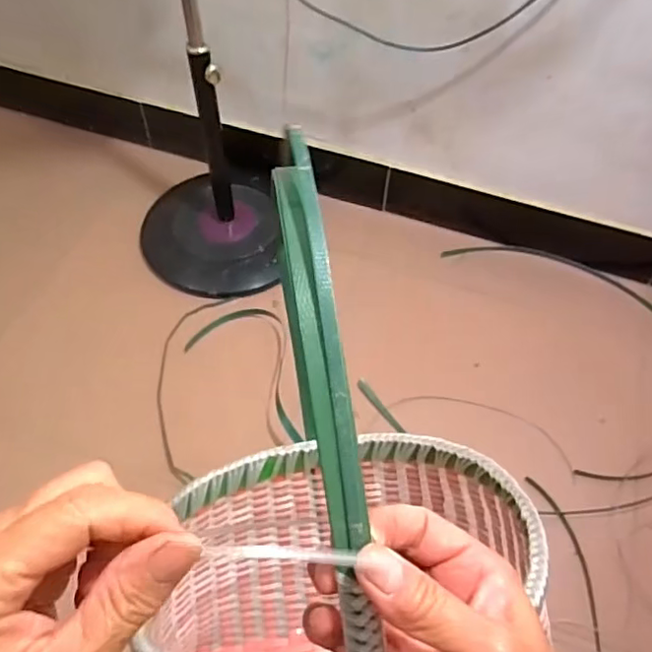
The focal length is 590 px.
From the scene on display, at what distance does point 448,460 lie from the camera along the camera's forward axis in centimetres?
43.0

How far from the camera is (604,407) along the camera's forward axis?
3.513 ft

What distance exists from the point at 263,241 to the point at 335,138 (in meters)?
0.27

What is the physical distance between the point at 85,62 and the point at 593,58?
1.05 metres

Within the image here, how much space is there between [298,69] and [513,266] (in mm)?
595

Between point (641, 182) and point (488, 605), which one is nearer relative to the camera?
point (488, 605)

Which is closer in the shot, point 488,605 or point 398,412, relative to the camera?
point 488,605

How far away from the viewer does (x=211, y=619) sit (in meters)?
0.48

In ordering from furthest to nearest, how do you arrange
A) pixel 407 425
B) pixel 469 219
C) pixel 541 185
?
pixel 469 219 > pixel 541 185 > pixel 407 425

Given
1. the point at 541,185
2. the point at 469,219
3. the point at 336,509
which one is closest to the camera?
the point at 336,509

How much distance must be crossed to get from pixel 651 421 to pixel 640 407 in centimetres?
3.1

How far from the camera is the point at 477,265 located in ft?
4.13

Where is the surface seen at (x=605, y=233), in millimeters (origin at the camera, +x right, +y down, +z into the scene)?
(561, -184, 1171)

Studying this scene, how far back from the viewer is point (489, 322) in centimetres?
119.2

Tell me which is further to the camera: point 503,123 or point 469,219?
point 469,219

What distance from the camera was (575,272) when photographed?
1238 mm

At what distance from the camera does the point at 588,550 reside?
91.1cm

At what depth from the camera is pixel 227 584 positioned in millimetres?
475

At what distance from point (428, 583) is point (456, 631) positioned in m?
0.02

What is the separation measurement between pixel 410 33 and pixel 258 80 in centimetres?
32.3

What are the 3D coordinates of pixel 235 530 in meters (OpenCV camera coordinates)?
(-0.071, 0.161, 0.458)

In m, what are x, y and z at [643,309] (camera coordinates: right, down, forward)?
(0.645, -0.032, 1.178)

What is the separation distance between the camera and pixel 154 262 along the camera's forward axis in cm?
128.2
